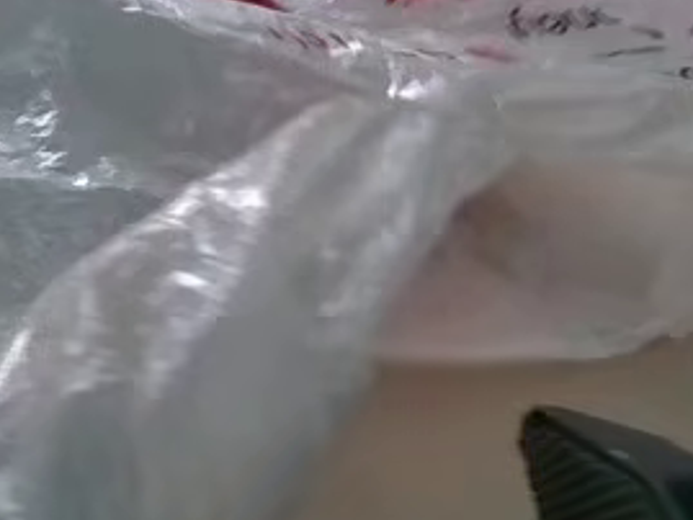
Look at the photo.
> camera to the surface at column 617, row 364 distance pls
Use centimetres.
~26.9 cm
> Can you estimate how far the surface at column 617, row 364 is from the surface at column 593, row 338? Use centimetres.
~1.4 cm
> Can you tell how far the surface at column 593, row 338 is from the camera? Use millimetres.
~260 mm
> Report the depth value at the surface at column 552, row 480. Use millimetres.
~96 mm
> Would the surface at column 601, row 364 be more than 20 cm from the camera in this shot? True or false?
true
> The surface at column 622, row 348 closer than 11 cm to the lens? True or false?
false
